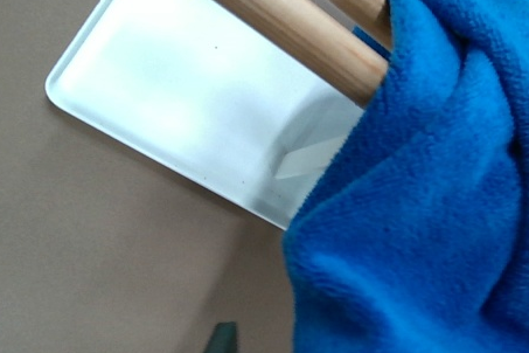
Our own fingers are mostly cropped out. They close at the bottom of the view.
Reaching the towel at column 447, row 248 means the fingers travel 48 mm right, 47 mm up and 41 mm back.
